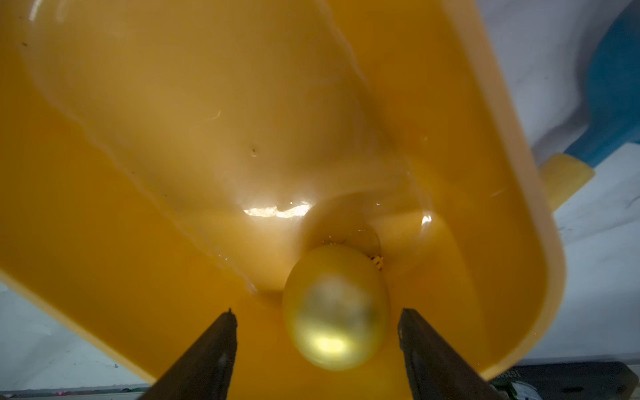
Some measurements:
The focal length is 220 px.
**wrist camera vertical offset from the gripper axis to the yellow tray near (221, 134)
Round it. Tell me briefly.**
6 cm up relative to the gripper axis.

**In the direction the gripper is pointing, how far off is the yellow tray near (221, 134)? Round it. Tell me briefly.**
The yellow tray near (221, 134): 6 cm.

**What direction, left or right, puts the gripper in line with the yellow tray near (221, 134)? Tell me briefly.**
The yellow tray near (221, 134)? left.

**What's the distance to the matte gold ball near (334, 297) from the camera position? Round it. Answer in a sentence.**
It's 11 cm away.

